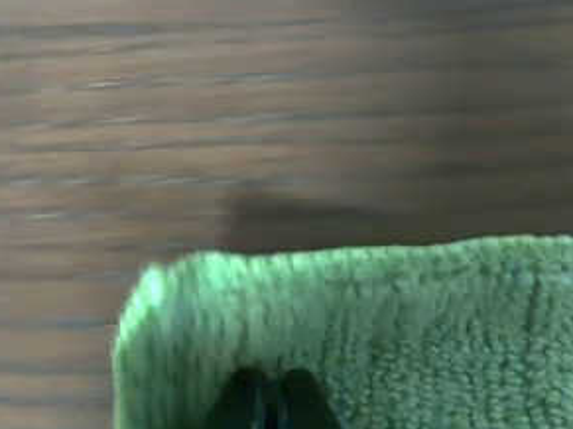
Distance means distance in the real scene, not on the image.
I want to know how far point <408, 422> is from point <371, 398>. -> ~0.6 cm
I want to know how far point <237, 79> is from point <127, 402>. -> ~5.8 cm
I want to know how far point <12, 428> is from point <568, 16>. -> ~11.7 cm
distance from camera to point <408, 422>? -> ~9.9 cm
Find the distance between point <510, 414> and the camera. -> ~9.9 cm
